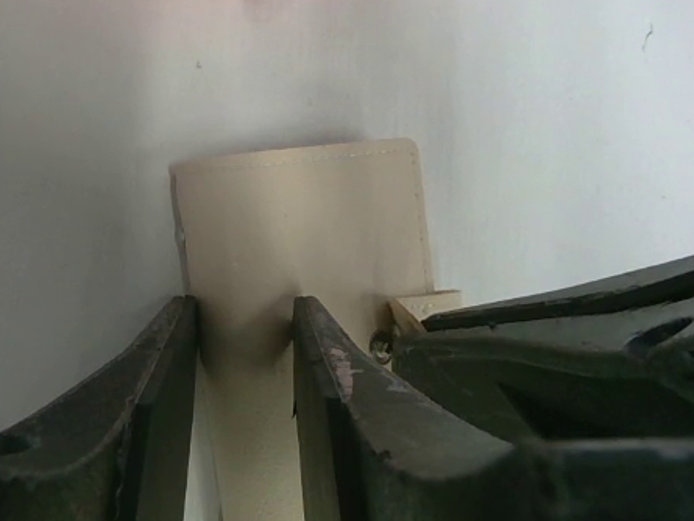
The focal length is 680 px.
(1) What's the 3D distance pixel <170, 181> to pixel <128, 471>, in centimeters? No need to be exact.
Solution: 9 centimeters
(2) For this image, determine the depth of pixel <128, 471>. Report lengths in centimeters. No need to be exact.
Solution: 7 centimeters
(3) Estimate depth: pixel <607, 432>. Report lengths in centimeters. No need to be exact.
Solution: 11 centimeters
